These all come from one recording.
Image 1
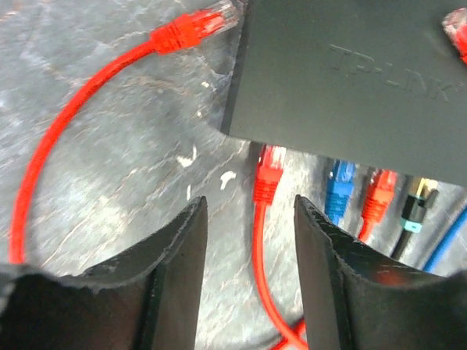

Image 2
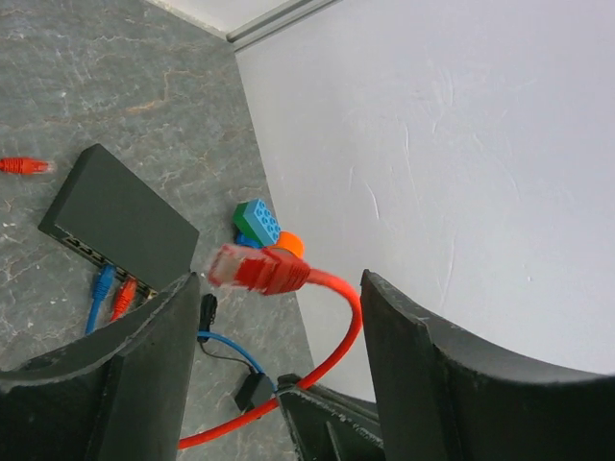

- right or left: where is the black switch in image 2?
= left
